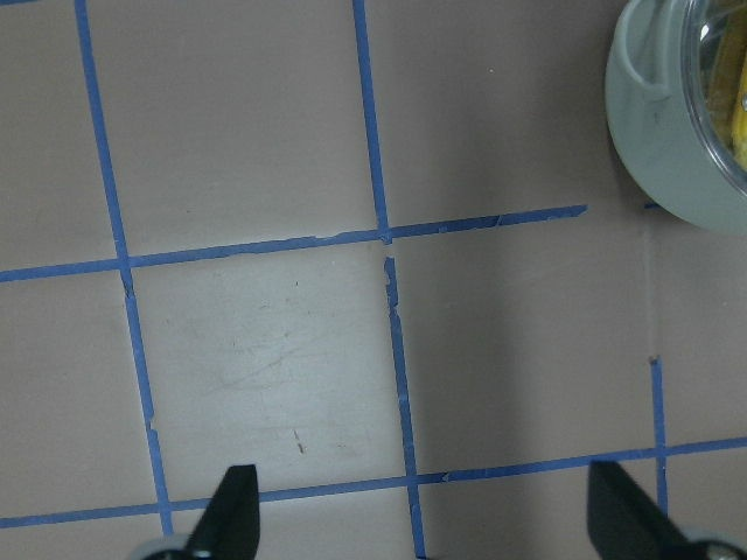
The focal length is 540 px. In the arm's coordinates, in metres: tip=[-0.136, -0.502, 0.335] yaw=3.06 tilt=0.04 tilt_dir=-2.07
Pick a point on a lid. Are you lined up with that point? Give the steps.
Lid: pixel (714, 37)
Spot straight below the gripper: (387, 316)
Offset right in the image ≈ 0.263 m
Offset up in the image ≈ 0.225 m
Image right, in the arm's axes = (cos(yaw), sin(yaw)) = (cos(3.06), sin(3.06)) = (-0.997, 0.082)
Image up, in the arm's axes = (-sin(yaw), cos(yaw)) = (-0.082, -0.997)
Move = offset right × image right + offset up × image up = 0.263 × (-0.997, 0.082) + 0.225 × (-0.082, -0.997) = (-0.281, -0.203) m
New position = tip + move = (-0.136, -0.502) + (-0.281, -0.203) = (-0.417, -0.705) m
Distance to move = √((-0.281)² + (-0.203)²) = 0.347 m
Lined up (within 0.02 m)? 0.347 ≥ 0.02, so no
